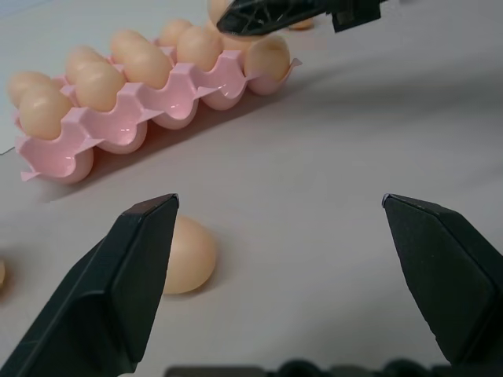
> Estimate the pale orange egg at (98, 82)'s real width, not how big it looks in the image.
(a) 2 cm
(b) 3 cm
b
